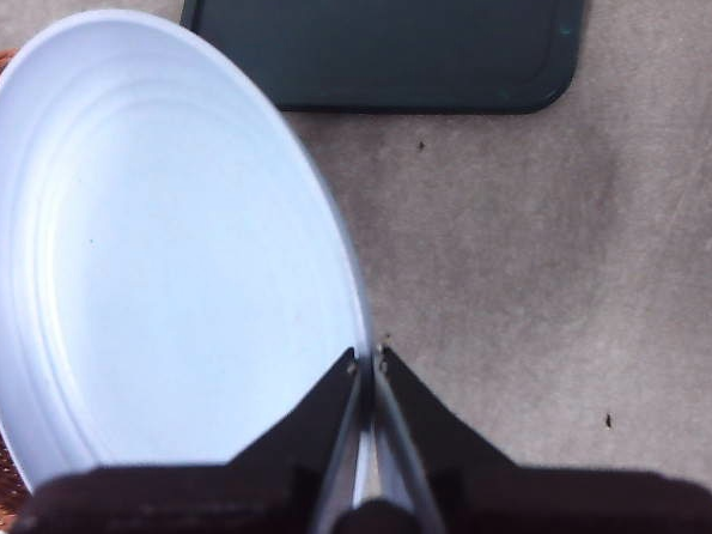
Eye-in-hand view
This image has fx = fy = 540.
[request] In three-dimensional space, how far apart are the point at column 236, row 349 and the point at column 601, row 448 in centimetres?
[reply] 17.1 cm.
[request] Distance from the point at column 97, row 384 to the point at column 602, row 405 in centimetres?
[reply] 22.0 cm.
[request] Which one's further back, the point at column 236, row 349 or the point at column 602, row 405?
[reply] The point at column 602, row 405.
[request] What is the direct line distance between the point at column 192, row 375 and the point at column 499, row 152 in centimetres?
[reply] 18.7 cm.
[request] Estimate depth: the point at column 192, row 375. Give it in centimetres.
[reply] 20.0 cm.
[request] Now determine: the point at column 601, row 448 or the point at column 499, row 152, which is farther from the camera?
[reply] The point at column 499, row 152.
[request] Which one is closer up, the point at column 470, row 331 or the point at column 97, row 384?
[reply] The point at column 97, row 384.
